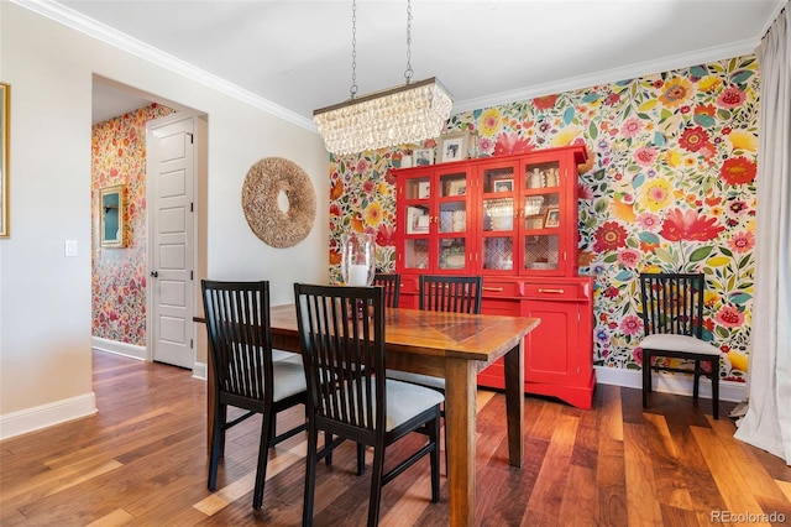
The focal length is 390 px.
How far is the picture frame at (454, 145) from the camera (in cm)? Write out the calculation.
Edges: (439, 149), (468, 149)
Real size ≈ 28.3 cm
Size in pixels = 468 - 439 = 29 px
Distance = focal length * real size / size in pixels = 390 * 28.3 / 29 = 380.6 cm
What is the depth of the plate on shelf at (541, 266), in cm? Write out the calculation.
Edges: (524, 266), (557, 266)
Real size ≈ 25.9 cm
Size in pixels = 557 - 524 = 33 px
Distance = focal length * real size / size in pixels = 390 * 25.9 / 33 = 306.1 cm
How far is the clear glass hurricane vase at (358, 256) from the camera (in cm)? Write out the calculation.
Edges: (358, 232), (358, 286)
Real size ≈ 27.0 cm
Size in pixels = 286 - 232 = 54 px
Distance = focal length * real size / size in pixels = 390 * 27.0 / 54 = 195.0 cm
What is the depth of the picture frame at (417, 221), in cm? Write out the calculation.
Edges: (416, 206), (416, 233)
Real size ≈ 25.0 cm
Size in pixels = 233 - 206 = 27 px
Distance = focal length * real size / size in pixels = 390 * 25.0 / 27 = 361.1 cm
